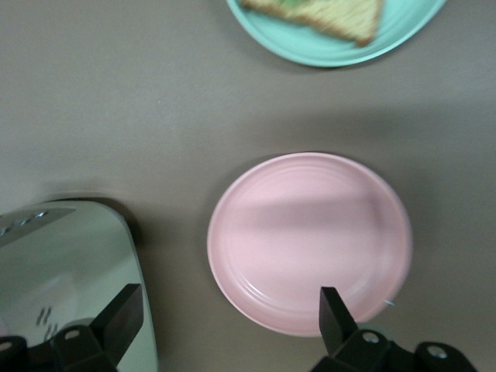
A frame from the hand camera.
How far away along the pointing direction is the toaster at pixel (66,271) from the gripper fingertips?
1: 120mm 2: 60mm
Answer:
2
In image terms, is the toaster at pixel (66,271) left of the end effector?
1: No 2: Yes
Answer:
2
